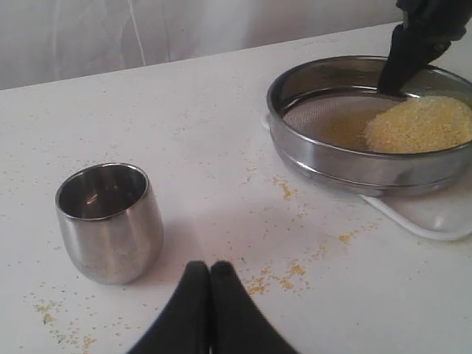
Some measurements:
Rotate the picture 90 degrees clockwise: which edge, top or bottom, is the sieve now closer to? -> Bottom.
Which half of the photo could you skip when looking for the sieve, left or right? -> Left.
